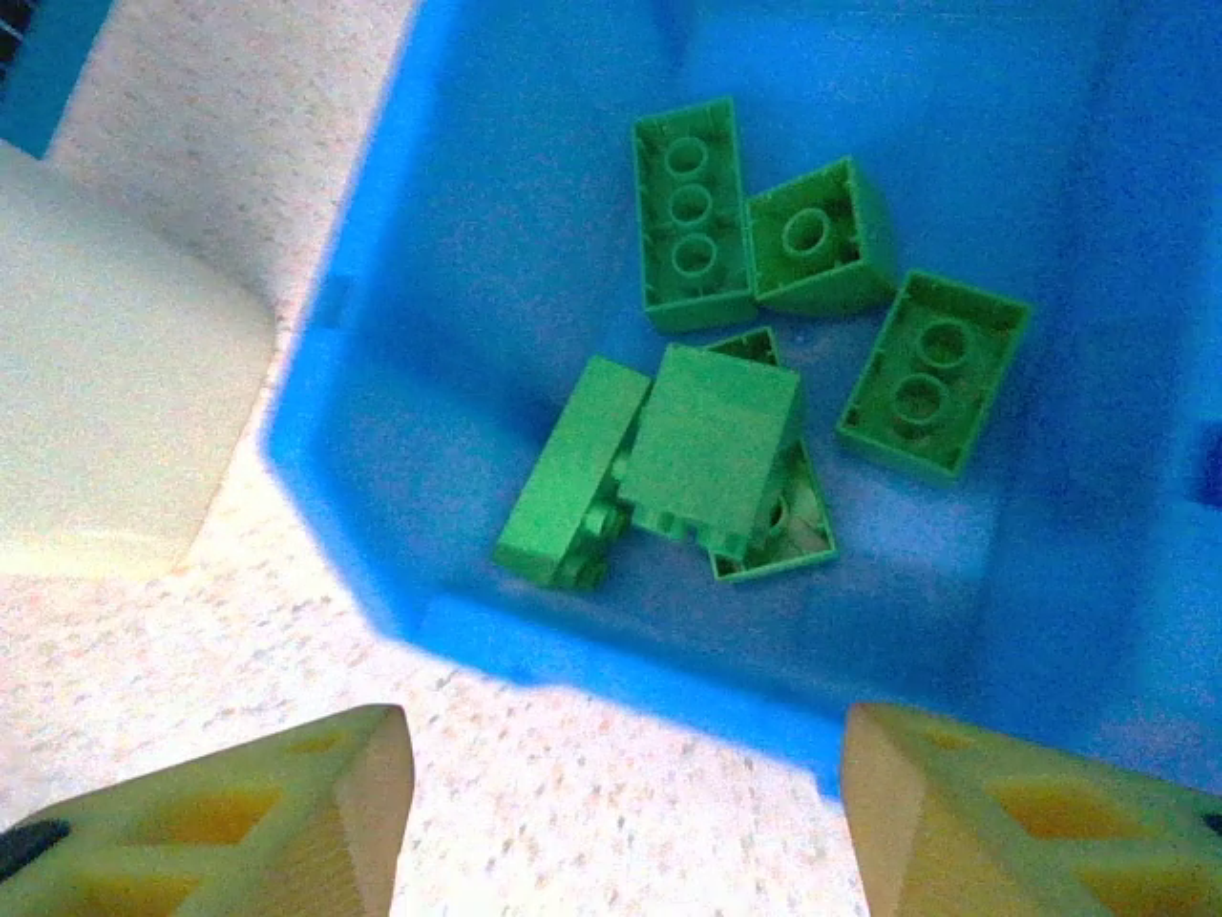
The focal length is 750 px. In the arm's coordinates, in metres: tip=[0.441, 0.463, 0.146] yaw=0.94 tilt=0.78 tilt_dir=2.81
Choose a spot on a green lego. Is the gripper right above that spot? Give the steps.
Green lego: pixel (684, 151)
Spot straight below the gripper: (719, 714)
Offset right in the picture ≈ -0.006 m
Offset up in the picture ≈ 0.157 m
Picture right, in the arm's axes = (cos(yaw), sin(yaw)) = (cos(0.94), sin(0.94)) = (0.590, 0.808)
Picture up, in the arm's axes = (-sin(yaw), cos(yaw)) = (-0.808, 0.590)
Move = offset right · picture right + offset up · picture up = -0.006 · (0.590, 0.808) + 0.157 · (-0.808, 0.590) = (-0.130, 0.088) m
Goal = tip + move = (0.441, 0.463) + (-0.130, 0.088) = (0.311, 0.551) m
Distance to move = √((-0.130)² + 0.088²) = 0.157 m
Lined up (within 0.02 m)? 0.157 ≥ 0.02, so no
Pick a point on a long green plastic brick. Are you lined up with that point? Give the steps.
Long green plastic brick: pixel (919, 405)
Spot straight below the gripper: (719, 714)
Offset right in the picture ≈ 0.050 m
Offset up in the picture ≈ 0.074 m
Picture right, in the arm's axes = (cos(yaw), sin(yaw)) = (cos(0.94), sin(0.94)) = (0.590, 0.808)
Picture up, in the arm's axes = (-sin(yaw), cos(yaw)) = (-0.808, 0.590)
Move = offset right · picture right + offset up · picture up = 0.050 · (0.590, 0.808) + 0.074 · (-0.808, 0.590) = (-0.030, 0.084) m
Goal = tip + move = (0.441, 0.463) + (-0.030, 0.084) = (0.411, 0.547) m
Distance to move = √((-0.030)² + 0.084²) = 0.089 m
Lined up (within 0.02 m)? 0.089 ≥ 0.02, so no
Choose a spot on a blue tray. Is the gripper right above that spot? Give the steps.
Blue tray: pixel (1037, 600)
Spot straight below the gripper: (719, 714)
Offset right in the picture ≈ 0.063 m
Offset up in the picture ≈ 0.021 m
Picture right, in the arm's axes = (cos(yaw), sin(yaw)) = (cos(0.94), sin(0.94)) = (0.590, 0.808)
Picture up, in the arm's axes = (-sin(yaw), cos(yaw)) = (-0.808, 0.590)
Move = offset right · picture right + offset up · picture up = 0.063 · (0.590, 0.808) + 0.021 · (-0.808, 0.590) = (0.020, 0.063) m
Goal = tip + move = (0.441, 0.463) + (0.020, 0.063) = (0.461, 0.526) m
Distance to move = √(0.020² + 0.063²) = 0.066 m
Lined up (within 0.02 m)? 0.066 ≥ 0.02, so no
